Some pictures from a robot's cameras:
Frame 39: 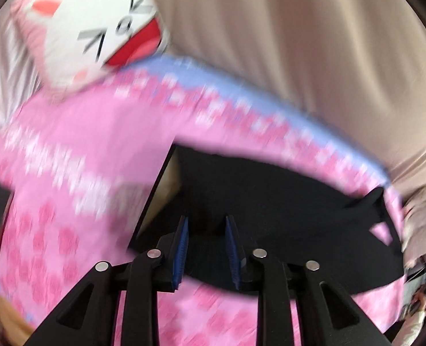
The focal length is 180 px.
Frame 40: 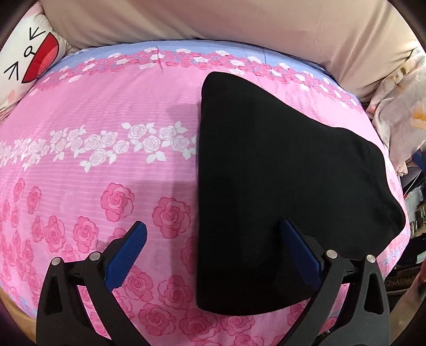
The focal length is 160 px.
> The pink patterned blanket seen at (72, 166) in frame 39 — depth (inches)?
8.2 inches
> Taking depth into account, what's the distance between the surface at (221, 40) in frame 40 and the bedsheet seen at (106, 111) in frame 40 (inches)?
16.0 inches
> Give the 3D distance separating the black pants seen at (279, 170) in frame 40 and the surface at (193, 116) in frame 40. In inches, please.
5.1 inches
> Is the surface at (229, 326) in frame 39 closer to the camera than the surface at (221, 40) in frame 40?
yep
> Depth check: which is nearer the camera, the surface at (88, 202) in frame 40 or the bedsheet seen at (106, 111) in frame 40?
the surface at (88, 202) in frame 40
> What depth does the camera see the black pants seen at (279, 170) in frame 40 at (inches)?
5.9 inches
